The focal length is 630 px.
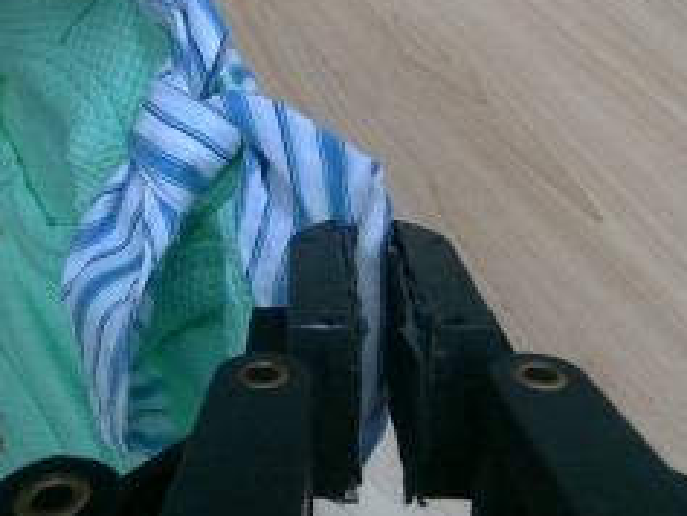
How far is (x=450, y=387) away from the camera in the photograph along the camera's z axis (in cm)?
7.4

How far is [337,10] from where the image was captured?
28.7 cm

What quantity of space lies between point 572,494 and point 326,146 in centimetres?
5.5

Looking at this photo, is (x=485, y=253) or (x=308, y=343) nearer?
(x=308, y=343)

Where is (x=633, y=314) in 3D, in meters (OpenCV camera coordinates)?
(0.115, 0.022, 0.257)

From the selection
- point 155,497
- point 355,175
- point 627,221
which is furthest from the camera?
point 627,221

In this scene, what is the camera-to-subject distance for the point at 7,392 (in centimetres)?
19.0

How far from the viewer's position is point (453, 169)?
26.7cm

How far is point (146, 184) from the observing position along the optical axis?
9.7 cm

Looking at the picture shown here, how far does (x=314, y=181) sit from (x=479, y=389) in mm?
37

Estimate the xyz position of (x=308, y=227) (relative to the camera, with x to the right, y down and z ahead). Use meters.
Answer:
(-0.005, -0.004, 0.091)

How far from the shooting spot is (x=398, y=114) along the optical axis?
27.2 centimetres

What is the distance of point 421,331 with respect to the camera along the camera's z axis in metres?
0.077

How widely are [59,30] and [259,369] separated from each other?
0.092 meters

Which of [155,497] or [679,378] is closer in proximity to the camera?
[155,497]

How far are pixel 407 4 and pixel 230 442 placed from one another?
27.6cm

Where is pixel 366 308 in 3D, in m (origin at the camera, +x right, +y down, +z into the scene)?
(0.003, 0.007, 0.088)

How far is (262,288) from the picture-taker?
0.309ft

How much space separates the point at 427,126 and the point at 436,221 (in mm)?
45

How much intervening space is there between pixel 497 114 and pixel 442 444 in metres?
0.229

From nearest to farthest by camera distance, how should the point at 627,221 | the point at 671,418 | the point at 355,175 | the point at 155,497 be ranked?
the point at 155,497
the point at 355,175
the point at 671,418
the point at 627,221

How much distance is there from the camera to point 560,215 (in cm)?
26.8

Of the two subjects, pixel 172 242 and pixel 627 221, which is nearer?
pixel 172 242
